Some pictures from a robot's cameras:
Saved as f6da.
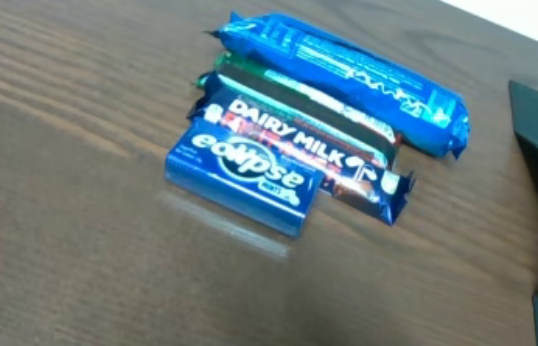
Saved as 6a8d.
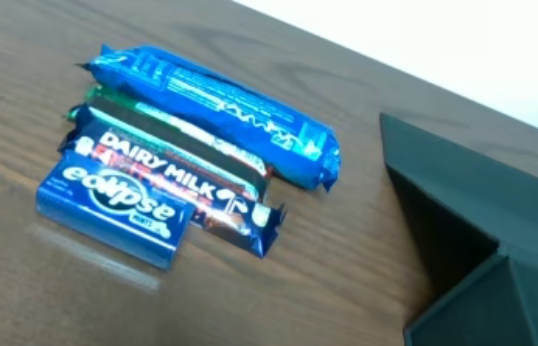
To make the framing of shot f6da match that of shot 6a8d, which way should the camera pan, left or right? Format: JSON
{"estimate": "right"}
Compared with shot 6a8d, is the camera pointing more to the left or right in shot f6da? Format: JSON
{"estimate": "left"}
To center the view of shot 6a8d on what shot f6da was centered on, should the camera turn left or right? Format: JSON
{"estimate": "left"}
